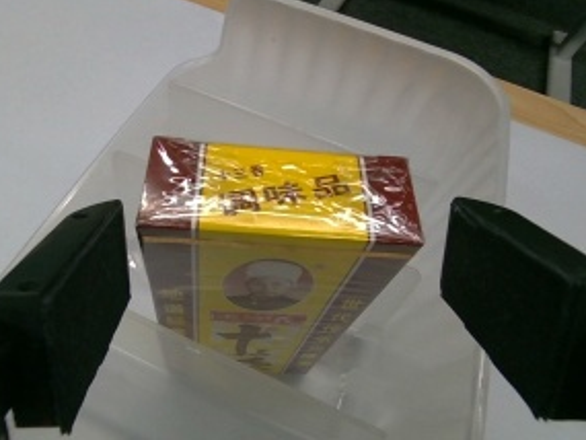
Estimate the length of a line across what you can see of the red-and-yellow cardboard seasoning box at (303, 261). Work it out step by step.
Physical size ~ 5.8 cm
Opposite edges: (142, 248), (398, 270)
Apparent size = sqrt((398 - 142)**2 + (270 - 248)**2) = 257 px
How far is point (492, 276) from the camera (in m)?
0.081
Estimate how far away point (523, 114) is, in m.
0.339
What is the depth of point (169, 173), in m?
0.096
